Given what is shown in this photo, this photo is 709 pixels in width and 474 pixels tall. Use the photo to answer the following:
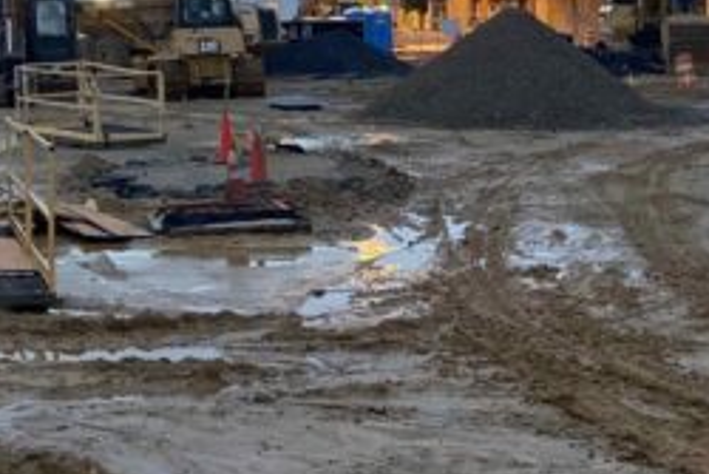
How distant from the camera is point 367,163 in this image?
24094 mm

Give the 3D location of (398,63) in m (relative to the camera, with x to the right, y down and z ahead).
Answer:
(1.53, -5.92, 52.99)

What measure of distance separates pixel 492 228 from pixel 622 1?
108 feet

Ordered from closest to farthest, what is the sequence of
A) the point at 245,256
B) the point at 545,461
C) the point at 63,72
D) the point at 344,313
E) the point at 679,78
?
1. the point at 545,461
2. the point at 344,313
3. the point at 245,256
4. the point at 63,72
5. the point at 679,78

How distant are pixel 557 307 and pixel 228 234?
17.6ft

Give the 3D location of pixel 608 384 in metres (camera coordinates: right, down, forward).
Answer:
(1.74, 1.01, 10.35)

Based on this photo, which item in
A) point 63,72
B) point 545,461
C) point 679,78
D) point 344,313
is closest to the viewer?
point 545,461

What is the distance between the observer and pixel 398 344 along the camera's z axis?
11.9m

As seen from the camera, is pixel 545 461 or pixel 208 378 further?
pixel 208 378

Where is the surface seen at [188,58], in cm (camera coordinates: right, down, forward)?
(-405, -437, 3844)

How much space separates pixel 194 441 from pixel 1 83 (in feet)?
99.3

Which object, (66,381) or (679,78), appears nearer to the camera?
(66,381)

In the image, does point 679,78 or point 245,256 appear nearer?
point 245,256

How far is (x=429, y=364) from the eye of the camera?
1119 cm

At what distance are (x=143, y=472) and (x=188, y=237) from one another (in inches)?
351

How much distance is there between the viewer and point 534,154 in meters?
26.4

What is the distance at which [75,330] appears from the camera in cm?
1246

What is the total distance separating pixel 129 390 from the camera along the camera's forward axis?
10429mm

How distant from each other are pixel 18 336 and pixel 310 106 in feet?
82.3

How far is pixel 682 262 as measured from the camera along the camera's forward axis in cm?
1542

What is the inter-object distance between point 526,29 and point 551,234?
1802 centimetres

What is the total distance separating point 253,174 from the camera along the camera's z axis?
20.2 m

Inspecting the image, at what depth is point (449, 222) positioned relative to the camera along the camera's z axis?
18.7 metres
